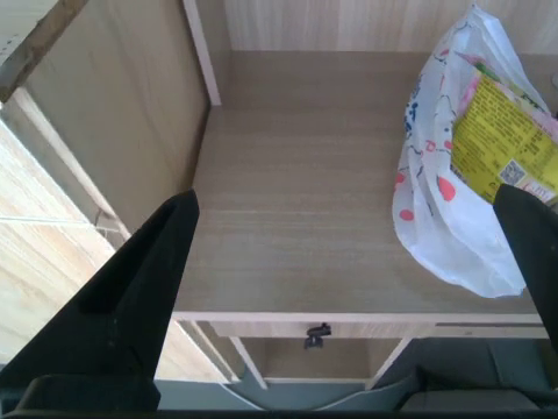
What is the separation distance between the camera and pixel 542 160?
369 mm

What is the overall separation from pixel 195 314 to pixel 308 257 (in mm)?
138

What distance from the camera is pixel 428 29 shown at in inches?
24.67

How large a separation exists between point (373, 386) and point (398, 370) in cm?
8.2

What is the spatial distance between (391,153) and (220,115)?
10.14 inches

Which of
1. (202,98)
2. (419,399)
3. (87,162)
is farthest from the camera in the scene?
(419,399)

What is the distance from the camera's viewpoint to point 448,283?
0.42 m

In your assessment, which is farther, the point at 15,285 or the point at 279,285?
the point at 15,285

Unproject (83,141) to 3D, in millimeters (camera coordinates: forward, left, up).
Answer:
(323, 157, 54)

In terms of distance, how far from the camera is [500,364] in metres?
1.02

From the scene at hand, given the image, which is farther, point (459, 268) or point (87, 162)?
point (459, 268)

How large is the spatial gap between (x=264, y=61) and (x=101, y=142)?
0.39m

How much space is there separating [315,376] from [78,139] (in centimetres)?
81.5

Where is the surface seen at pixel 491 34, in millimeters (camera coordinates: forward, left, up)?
(496, -278, 230)

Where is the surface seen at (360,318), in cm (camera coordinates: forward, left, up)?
(41.2, -8.7, -11.8)

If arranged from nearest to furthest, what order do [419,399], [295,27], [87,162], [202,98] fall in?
[87,162] < [202,98] < [295,27] < [419,399]

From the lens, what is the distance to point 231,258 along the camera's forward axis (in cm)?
45.4

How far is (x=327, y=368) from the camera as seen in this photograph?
94.7cm

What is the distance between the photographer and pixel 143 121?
1.375 feet

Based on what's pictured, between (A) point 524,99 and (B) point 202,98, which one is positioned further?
(B) point 202,98

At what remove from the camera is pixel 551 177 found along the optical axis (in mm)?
367

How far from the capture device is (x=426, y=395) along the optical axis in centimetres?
99.3

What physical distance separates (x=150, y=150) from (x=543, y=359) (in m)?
1.15
